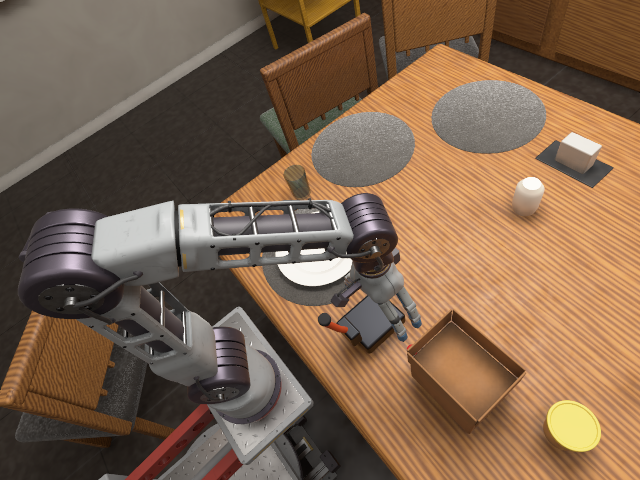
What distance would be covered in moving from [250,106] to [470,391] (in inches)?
103.66

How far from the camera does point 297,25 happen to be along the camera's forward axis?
11.294 feet

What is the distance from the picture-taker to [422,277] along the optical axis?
3.582 ft

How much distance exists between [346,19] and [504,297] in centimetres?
304.0

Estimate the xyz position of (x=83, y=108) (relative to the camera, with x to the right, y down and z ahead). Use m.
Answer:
(-1.795, -0.998, 3.072)

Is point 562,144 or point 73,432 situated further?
point 73,432

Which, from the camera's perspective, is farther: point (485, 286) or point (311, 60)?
point (311, 60)

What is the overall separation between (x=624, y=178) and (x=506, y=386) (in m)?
0.740

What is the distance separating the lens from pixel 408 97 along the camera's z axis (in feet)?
4.911

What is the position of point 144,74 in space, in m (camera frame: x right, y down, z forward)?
(-1.388, -1.309, 3.201)

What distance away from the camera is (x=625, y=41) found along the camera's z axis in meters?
2.115

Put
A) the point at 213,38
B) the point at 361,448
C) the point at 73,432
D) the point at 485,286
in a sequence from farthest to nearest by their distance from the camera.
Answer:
the point at 213,38, the point at 361,448, the point at 73,432, the point at 485,286

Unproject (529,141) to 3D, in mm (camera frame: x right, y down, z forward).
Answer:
(654, -307, 1263)

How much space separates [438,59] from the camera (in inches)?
62.19

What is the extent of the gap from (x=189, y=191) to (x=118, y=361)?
134.1 centimetres

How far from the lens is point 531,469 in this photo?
0.813 meters

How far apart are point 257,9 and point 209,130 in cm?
133.2

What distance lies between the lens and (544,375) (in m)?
0.900

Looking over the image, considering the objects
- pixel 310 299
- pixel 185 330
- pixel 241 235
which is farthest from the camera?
pixel 310 299

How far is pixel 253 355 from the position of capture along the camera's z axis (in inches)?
36.92

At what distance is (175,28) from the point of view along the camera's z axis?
314.6cm

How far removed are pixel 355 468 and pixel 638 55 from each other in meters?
2.452

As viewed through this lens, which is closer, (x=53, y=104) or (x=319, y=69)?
(x=319, y=69)
